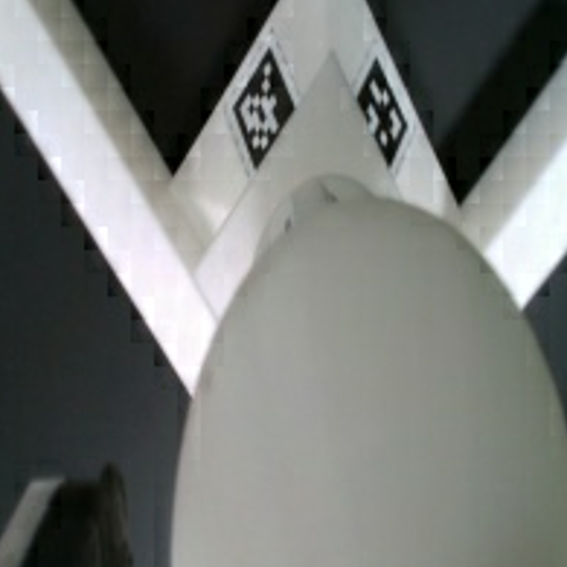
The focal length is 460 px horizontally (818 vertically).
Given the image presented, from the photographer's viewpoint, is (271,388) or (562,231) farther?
(562,231)

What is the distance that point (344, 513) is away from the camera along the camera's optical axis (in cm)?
6.6

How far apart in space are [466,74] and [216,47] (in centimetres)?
10.1

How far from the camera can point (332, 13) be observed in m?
0.166

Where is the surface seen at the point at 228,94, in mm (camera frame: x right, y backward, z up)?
(-22, -179, 42)

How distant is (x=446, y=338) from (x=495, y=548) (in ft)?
0.058

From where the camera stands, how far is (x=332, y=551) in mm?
65

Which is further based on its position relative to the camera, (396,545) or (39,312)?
(39,312)

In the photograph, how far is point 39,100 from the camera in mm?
158

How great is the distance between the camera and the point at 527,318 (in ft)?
0.673

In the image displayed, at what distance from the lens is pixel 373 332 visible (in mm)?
70

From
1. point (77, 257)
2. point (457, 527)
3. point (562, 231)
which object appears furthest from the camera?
point (77, 257)

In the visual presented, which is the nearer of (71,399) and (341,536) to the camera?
(341,536)

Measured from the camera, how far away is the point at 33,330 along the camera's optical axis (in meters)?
0.209

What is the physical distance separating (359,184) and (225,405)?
2.79 inches

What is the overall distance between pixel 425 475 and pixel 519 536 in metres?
0.014

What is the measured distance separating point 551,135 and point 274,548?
15.1 centimetres

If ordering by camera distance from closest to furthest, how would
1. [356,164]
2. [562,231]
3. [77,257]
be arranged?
[356,164], [562,231], [77,257]

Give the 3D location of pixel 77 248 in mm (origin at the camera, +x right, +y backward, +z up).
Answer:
(-89, -201, 9)

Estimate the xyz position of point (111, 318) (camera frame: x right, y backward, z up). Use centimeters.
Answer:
(-7.6, -20.8, -0.9)

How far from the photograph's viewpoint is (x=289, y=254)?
76mm

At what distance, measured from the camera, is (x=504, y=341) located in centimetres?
6.8
